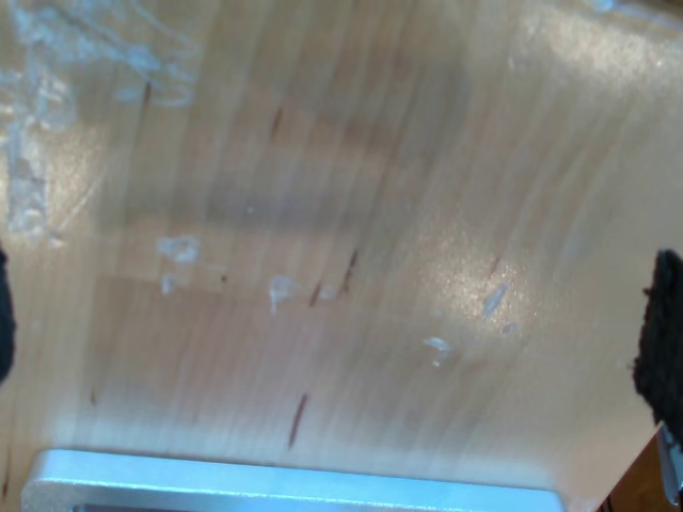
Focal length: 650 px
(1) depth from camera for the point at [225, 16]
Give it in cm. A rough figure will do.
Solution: The distance from the camera to the point at [225, 16] is 11 cm.
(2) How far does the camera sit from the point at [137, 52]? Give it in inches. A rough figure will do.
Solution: The range from the camera to the point at [137, 52] is 4 in.
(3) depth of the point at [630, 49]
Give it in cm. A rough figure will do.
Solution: The camera sees the point at [630, 49] at a depth of 12 cm.
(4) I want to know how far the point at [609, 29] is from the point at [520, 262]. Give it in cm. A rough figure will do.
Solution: Between the point at [609, 29] and the point at [520, 262], the distance is 5 cm.
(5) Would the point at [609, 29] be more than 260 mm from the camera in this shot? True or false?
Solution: false
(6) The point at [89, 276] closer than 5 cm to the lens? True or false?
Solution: false
